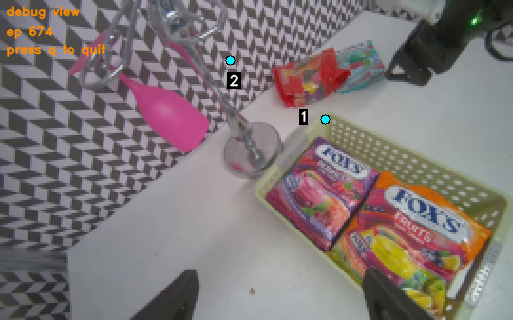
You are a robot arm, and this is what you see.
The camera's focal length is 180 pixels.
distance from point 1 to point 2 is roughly 28.1 cm
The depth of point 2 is 45.0 cm.
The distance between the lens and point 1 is 35.6 cm.
